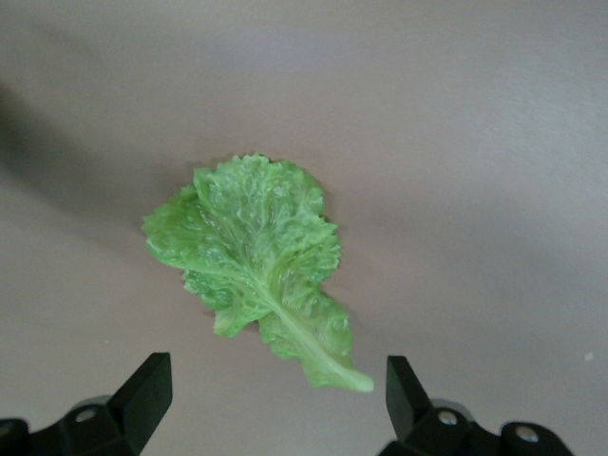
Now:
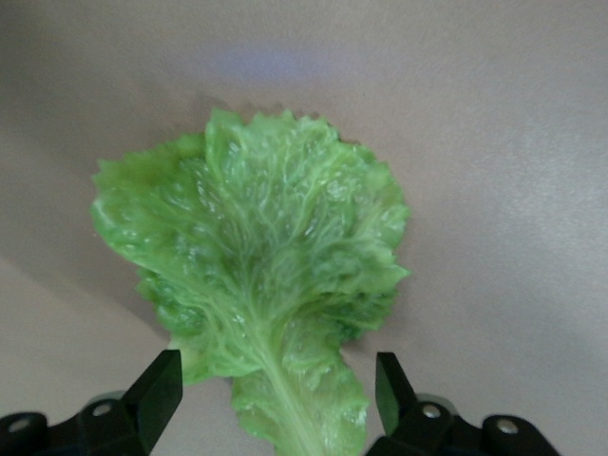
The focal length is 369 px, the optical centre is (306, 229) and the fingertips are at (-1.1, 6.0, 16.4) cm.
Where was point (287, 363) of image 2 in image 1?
[286, 302]
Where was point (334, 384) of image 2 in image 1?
[321, 309]
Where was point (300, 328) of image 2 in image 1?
[289, 280]
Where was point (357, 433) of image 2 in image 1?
[346, 336]
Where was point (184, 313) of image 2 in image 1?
[218, 294]
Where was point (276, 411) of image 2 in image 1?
[288, 334]
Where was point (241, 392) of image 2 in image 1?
[265, 330]
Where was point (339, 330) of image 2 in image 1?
[315, 275]
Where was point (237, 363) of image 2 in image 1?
[256, 310]
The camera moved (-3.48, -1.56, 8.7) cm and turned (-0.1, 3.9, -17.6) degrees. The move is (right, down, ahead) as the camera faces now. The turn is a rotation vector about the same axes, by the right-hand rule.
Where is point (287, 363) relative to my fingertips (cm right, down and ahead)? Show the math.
In image 1: (286, 302)
Lens distortion: small
Corrected for the turn = (286, 302) rotated by (0.1, -3.9, 17.6) degrees = (240, 289)
Parallax in y = 289 - 363 = -74 px
Pixels from centre = 289 - 229 = 60 px
Depth = (focal length * move down - pixels from centre * move ahead) / parallax = (369 * (-1.56) - 60 * 8.7) / (-74) = (-575.64 - 522) / (-74) = -1097.64 / (-74) = 14.8 cm
Right of the camera = (x - centre x) * depth / focal length = (287 - 306) * 14.8 / 369 = -0.8 cm
Down from the camera = (y - centre y) * depth / focal length = (363 - 229) * 14.8 / 369 = 5.4 cm
Offset = (right, down, depth) - fingertips = (-0.8, 5.4, 14.8) - (-1.1, 6.0, 16.4) = (0.3, -0.6, -1.6) cm
Would the fingertips close on that exact spot? yes
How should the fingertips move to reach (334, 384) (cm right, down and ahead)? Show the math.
In image 1: (321, 309)
Lens distortion: small
Corrected for the turn = (321, 309) rotated by (0.1, -3.9, 17.6) degrees = (271, 305)
Parallax in y = 305 - 384 = -79 px
Pixels from centre = 305 - 229 = 76 px
Depth = (focal length * move down - pixels from centre * move ahead) / parallax = (369 * (-1.56) - 76 * 8.7) / (-79) = (-575.64 - 661.2) / (-79) = -1236.84 / (-79) = 15.7 cm
Right of the camera = (x - centre x) * depth / focal length = (334 - 306) * 15.7 / 369 = 1.2 cm
Down from the camera = (y - centre y) * depth / focal length = (384 - 229) * 15.7 / 369 = 6.6 cm
Offset = (right, down, depth) - fingertips = (1.2, 6.6, 15.7) - (-1.1, 6.0, 16.4) = (2.3, 0.6, -0.7) cm
Would the fingertips close on that exact spot? maybe
